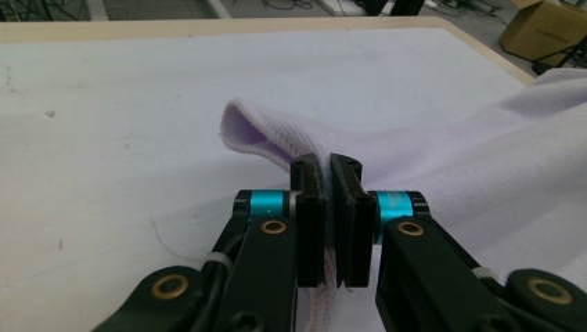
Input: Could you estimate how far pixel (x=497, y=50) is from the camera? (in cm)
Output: roughly 229.2 centimetres
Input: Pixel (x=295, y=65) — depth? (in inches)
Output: roughly 12.1 inches
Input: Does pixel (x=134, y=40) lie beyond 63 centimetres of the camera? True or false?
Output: false
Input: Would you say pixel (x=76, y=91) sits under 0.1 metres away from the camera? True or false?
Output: false
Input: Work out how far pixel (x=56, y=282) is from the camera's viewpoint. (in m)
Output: roughly 0.139 metres
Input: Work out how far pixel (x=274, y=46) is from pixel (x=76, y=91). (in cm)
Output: roughly 18.9 centimetres
